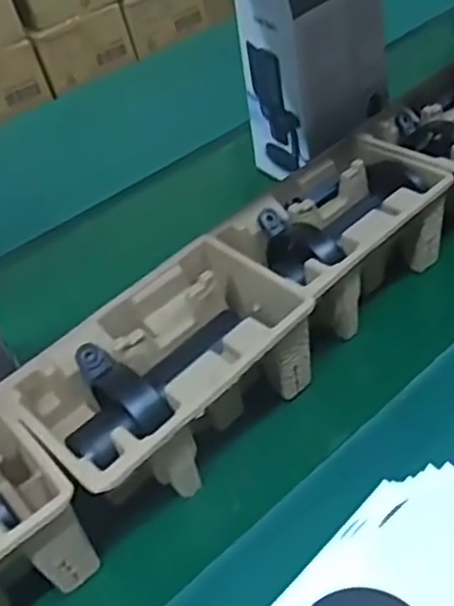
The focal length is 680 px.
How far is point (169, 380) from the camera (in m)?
0.54
